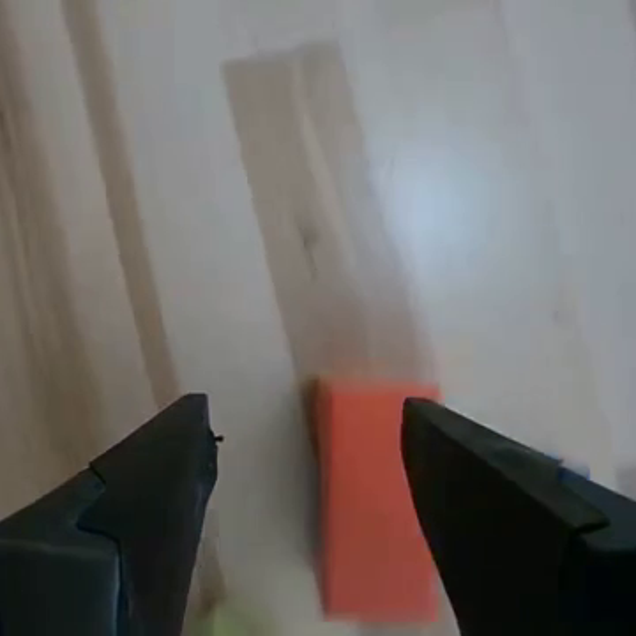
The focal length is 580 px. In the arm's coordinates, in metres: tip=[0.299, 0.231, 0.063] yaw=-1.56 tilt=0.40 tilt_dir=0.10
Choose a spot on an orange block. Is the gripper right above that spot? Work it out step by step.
Orange block: pixel (378, 571)
Spot straight below the gripper: (299, 390)
Gap right in the image ≈ 0.020 m
Gap up in the image ≈ -0.044 m
Image right, in the arm's axes = (cos(yaw), sin(yaw)) = (cos(-1.56), sin(-1.56)) = (0.011, -1.000)
Image up, in the arm's axes = (-sin(yaw), cos(yaw)) = (1.000, 0.011)
Move = gap right × image right + gap up × image up = 0.020 × (0.011, -1.000) + (-0.044) × (1.000, 0.011) = (-0.044, -0.020) m
Target = tip + move = (0.299, 0.231) + (-0.044, -0.020) = (0.255, 0.211) m
Distance to move = √((-0.044)² + (-0.020)²) = 0.048 m
Lined up (within 0.02 m)? 0.048 ≥ 0.02, so no
